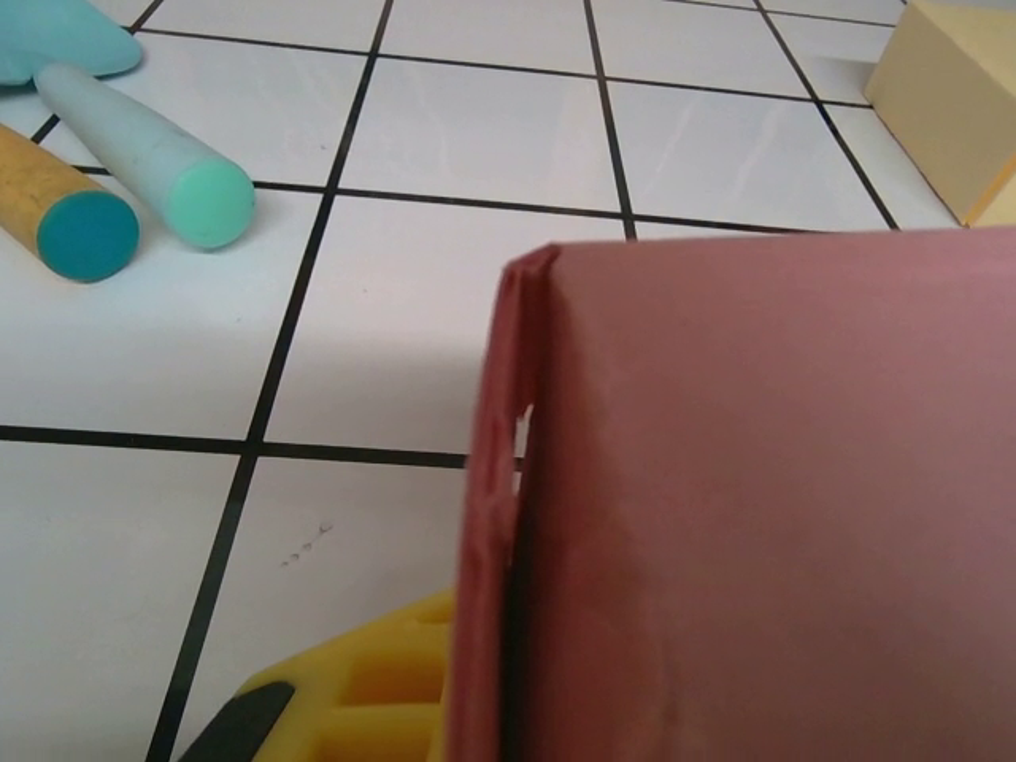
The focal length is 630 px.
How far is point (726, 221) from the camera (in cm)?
21.7
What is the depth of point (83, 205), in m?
0.157
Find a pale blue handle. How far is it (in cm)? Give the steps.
Position in the image: (196, 189)
Endpoints: (117, 176), (169, 120)
Apparent size = √((169 - 117)² + (176 - 120)²) = 76 px
Physical size ≈ 2.1 cm
Depth = focal length · physical size / apparent size = 630 · 2.1 / 76 = 17.4 cm
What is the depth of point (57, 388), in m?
0.148
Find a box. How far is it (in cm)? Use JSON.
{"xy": [940, 88], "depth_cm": 24.3}
